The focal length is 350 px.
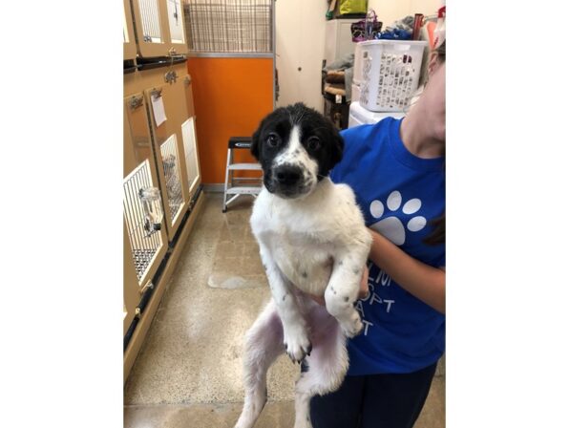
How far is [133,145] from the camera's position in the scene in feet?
6.32

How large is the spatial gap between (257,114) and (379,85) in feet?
5.91

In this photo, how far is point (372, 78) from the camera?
2243 mm

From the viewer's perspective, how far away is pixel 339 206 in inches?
38.4

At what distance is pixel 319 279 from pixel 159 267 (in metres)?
1.80

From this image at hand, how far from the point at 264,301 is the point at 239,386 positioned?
0.66 meters

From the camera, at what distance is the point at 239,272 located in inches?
108

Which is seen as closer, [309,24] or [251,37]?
[251,37]

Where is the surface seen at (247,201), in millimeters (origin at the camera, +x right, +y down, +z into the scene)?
(-420, -146, 3994)

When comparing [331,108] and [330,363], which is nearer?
[330,363]

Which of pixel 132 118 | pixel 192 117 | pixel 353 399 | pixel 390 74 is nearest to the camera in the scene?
pixel 353 399

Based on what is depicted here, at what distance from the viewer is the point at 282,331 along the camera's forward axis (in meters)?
1.26

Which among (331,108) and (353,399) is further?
(331,108)

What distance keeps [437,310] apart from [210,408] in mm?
1305

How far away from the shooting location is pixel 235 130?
386cm

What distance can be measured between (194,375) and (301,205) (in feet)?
4.59

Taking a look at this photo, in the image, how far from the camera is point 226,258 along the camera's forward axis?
2.94 m

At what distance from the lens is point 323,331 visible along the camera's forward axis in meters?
1.20

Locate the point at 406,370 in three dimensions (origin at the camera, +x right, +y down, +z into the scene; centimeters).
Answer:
(34, 44, 101)

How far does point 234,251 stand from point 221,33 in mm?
2301

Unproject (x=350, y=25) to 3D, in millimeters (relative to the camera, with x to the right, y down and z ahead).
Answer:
(812, -2325, 4364)

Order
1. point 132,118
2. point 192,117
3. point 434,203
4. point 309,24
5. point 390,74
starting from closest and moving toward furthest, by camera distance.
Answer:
point 434,203, point 132,118, point 390,74, point 192,117, point 309,24

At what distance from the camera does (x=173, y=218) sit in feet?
9.59
